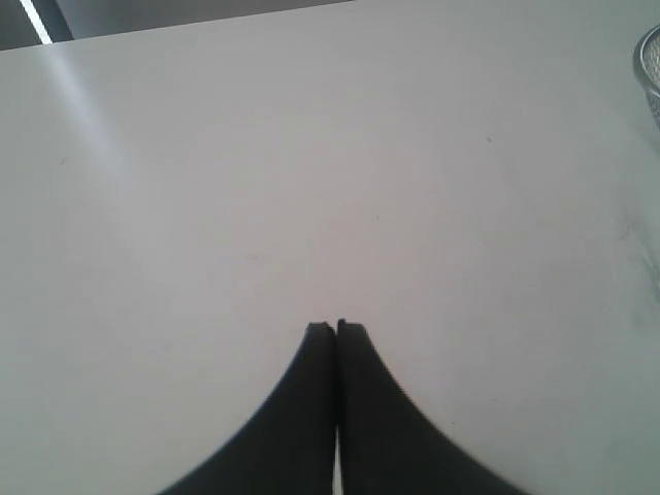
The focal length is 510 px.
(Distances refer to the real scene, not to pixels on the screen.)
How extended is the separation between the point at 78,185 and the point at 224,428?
262 millimetres

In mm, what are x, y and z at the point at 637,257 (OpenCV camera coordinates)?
(176, 18, 291)

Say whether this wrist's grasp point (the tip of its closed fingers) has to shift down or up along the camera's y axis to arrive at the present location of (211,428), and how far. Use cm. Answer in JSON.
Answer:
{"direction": "down", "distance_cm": 6.3}

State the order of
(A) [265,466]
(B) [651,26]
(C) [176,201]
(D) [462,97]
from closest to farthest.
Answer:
(A) [265,466]
(C) [176,201]
(D) [462,97]
(B) [651,26]

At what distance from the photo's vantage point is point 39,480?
229 millimetres

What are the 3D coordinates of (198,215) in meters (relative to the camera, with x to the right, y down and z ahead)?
(-0.093, -0.007, 0.365)

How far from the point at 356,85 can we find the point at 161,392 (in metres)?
0.34

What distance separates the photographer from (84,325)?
29.6 centimetres

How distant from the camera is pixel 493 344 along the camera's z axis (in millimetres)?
257

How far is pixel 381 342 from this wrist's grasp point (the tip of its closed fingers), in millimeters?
151

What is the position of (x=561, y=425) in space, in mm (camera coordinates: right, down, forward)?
(102, 87, 224)

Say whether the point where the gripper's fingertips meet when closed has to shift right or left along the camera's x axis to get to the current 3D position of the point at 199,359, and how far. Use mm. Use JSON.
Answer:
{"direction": "left", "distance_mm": 70}

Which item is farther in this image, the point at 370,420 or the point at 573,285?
the point at 573,285

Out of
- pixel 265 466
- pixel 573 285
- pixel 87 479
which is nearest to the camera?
pixel 265 466

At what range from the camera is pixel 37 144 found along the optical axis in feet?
1.53

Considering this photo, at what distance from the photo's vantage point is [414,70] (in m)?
0.50

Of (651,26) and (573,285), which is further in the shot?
(651,26)

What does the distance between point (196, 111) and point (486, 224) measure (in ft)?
0.97

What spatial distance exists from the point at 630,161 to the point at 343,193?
0.659ft

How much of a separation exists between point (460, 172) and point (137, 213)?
23.8cm

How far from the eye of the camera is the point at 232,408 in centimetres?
24.6

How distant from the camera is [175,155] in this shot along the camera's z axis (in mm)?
430

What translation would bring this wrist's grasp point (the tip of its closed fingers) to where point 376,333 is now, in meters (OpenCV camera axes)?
(0.024, 0.026, 0.151)

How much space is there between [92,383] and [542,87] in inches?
16.25

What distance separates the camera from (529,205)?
0.34 metres

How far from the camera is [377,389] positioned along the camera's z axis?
87 millimetres

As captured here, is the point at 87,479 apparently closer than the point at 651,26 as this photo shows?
Yes
